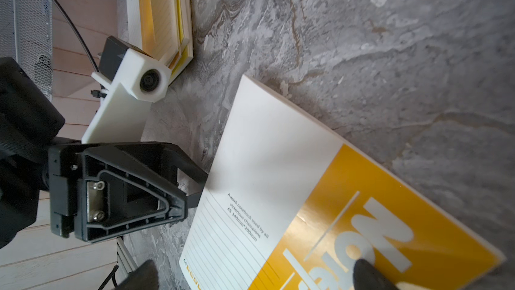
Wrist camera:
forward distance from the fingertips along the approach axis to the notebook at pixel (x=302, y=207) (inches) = 1.2
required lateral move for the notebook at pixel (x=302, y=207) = right
